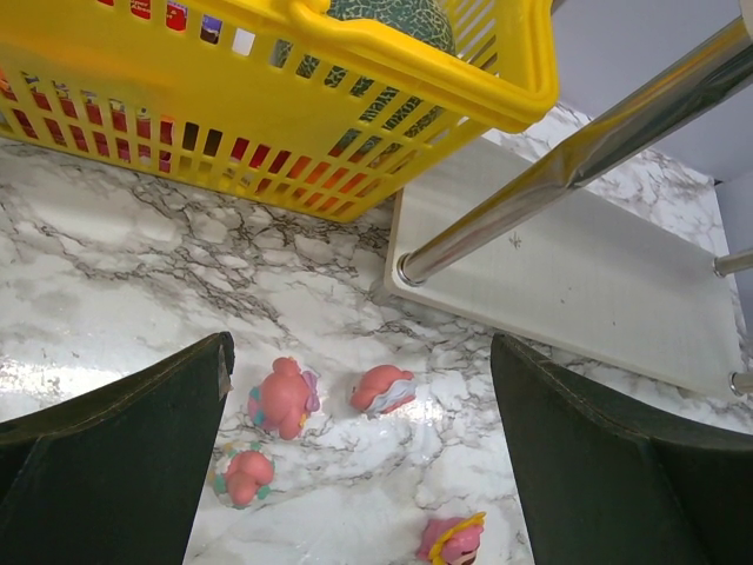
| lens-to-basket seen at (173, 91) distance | 268 millimeters |
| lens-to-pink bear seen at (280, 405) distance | 327 millimeters |
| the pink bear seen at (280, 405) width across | 41 millimeters |
